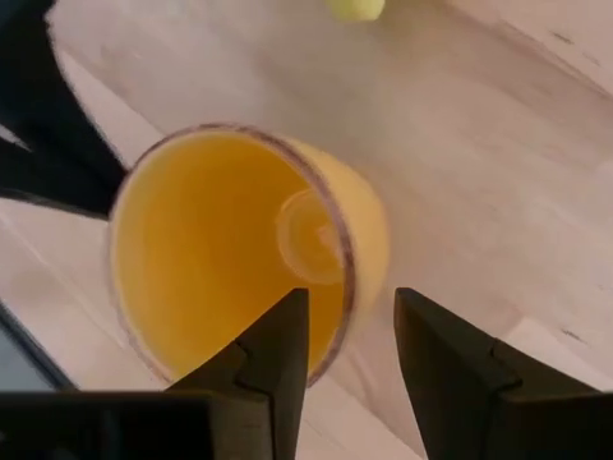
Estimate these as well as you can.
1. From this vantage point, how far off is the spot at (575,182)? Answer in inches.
about 6.9 in
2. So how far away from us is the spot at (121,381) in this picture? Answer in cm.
about 29.1 cm
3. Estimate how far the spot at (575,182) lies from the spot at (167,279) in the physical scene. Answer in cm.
about 17.6 cm
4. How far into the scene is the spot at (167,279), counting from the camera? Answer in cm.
about 16.4 cm
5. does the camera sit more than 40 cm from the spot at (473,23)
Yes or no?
no
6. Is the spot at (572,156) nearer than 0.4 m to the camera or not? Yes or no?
yes
